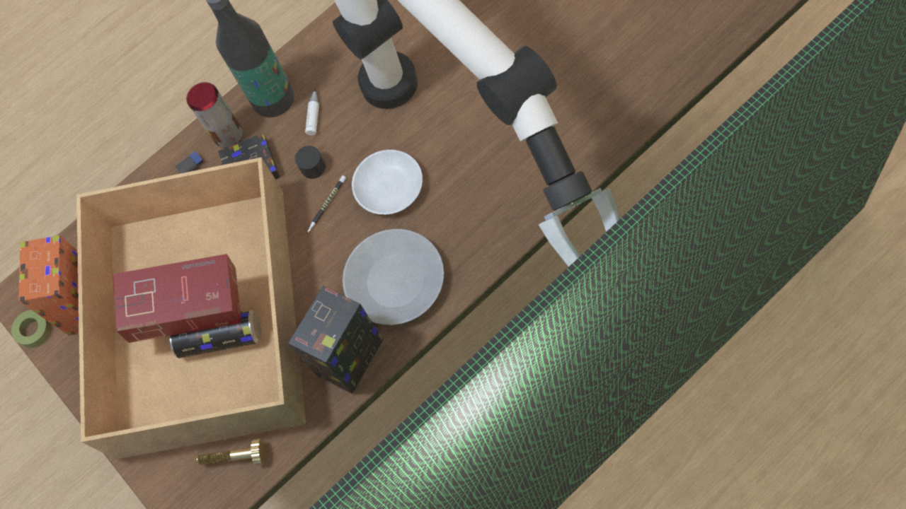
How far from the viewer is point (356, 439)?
8.106 feet

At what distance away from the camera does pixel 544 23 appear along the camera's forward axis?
189.6cm

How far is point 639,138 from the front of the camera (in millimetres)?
1790

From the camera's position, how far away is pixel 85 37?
2996 millimetres

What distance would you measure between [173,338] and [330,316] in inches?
11.65

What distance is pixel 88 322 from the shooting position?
1692 millimetres

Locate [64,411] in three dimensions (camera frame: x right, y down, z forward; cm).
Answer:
(-90.2, 36.4, 259.3)

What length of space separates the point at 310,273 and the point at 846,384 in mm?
1239

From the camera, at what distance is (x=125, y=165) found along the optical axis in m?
2.83

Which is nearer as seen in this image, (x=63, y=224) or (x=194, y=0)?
(x=63, y=224)

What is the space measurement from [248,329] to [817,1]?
68.59 inches

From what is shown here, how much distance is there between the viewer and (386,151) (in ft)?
5.97

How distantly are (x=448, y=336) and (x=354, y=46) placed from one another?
97.6cm

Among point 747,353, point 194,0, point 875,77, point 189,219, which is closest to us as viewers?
point 875,77

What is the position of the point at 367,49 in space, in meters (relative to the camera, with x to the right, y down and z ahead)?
(-0.132, -0.313, 1.707)

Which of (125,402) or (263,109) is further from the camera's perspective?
(263,109)

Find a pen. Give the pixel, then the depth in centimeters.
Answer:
[327, 201], 181.6 centimeters

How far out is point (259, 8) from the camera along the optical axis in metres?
2.95
